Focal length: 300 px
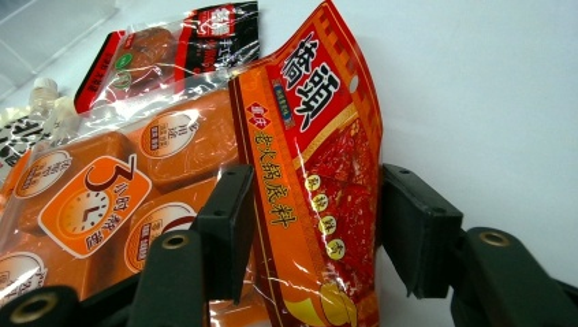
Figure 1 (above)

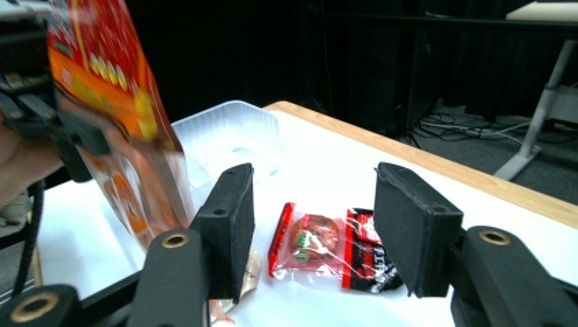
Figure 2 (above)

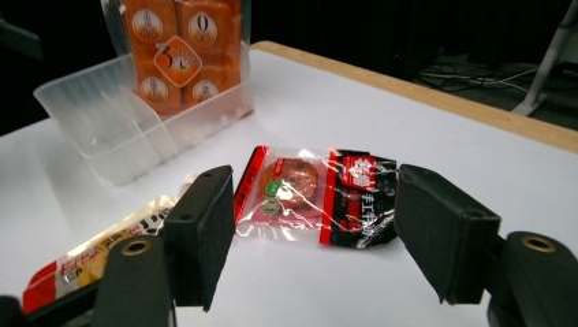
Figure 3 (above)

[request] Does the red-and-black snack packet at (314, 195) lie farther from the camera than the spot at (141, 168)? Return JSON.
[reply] {"value": false}
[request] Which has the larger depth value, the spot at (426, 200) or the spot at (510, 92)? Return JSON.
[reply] {"value": "spot at (510, 92)"}
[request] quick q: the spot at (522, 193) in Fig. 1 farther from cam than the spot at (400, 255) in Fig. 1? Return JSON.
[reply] {"value": true}
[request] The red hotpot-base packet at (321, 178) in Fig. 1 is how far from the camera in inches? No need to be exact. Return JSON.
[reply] {"value_in": 6}
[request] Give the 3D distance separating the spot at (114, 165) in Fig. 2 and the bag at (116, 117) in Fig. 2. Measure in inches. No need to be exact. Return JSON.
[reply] {"value_in": 2}
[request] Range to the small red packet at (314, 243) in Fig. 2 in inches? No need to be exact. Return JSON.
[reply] {"value_in": 14}
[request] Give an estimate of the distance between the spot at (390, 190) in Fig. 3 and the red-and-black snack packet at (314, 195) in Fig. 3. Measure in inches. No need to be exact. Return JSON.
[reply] {"value_in": 3}
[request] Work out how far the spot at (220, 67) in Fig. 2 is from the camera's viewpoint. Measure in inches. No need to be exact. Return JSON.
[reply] {"value_in": 55}
